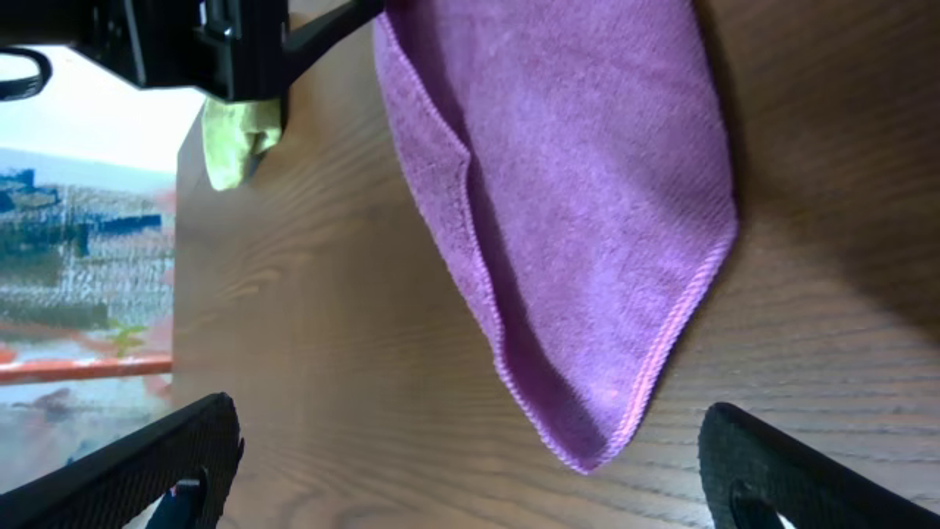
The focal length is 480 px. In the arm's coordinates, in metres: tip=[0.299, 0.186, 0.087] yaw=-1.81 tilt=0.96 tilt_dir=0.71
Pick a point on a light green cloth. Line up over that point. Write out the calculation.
Light green cloth: at (240, 124)
Going straight down, the gripper lands at: (690, 381)
Error right in the picture ≈ -0.403 m
Error up in the picture ≈ 0.191 m
Picture right, in the arm's axes = (cos(yaw), sin(yaw)) = (cos(-1.81), sin(-1.81)) = (-0.237, -0.972)
Picture up, in the arm's axes = (-sin(yaw), cos(yaw)) = (0.972, -0.237)
Move = error right × picture right + error up × picture up = -0.403 × (-0.237, -0.972) + 0.191 × (0.972, -0.237) = (0.281, 0.346) m
Goal = tip + move = (0.299, 0.186) + (0.281, 0.346) = (0.580, 0.532) m
Length of the move = √(0.281² + 0.346²) = 0.446 m
Lined up before the move (within 0.02 m)? 0.446 ≥ 0.02, so no
